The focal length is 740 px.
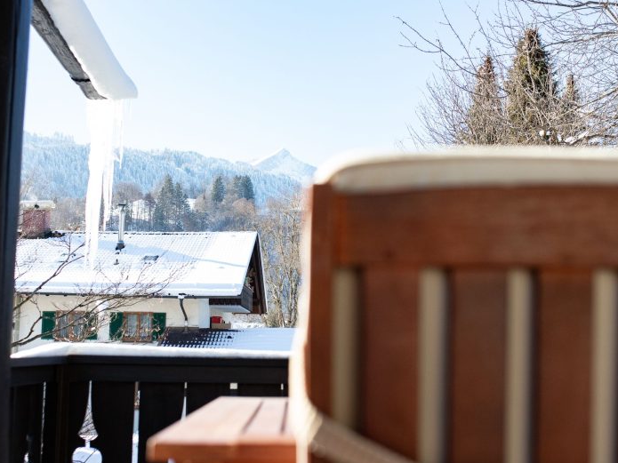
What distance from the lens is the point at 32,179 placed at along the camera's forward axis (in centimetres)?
1189

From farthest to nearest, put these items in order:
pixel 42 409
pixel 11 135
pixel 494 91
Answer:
1. pixel 494 91
2. pixel 42 409
3. pixel 11 135

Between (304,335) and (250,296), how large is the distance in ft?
61.9

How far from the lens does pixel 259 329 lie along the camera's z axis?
17861 millimetres

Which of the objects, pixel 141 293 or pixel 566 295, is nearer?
pixel 566 295

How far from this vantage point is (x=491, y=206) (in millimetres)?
621

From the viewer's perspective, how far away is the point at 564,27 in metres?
5.75

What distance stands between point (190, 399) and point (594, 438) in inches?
80.8

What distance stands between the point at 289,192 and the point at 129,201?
6594 millimetres

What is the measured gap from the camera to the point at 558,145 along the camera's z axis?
20.1 ft

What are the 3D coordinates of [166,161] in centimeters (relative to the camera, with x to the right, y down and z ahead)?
(-1230, -608, 6382)

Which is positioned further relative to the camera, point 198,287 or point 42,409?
point 198,287

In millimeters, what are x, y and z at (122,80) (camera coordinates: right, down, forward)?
(-713, -577, 2818)

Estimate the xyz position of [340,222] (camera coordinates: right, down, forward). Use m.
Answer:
(0.03, -0.01, 0.63)

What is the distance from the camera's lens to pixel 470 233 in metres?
0.62

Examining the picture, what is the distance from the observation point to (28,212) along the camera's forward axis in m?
12.8

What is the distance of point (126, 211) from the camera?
23153mm

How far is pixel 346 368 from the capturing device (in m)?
0.63

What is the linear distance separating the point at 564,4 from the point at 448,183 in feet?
18.0

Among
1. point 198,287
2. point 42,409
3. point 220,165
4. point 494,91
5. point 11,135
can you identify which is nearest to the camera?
point 11,135

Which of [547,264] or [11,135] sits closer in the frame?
[547,264]

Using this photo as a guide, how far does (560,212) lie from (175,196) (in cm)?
3124

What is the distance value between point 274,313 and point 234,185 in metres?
18.9
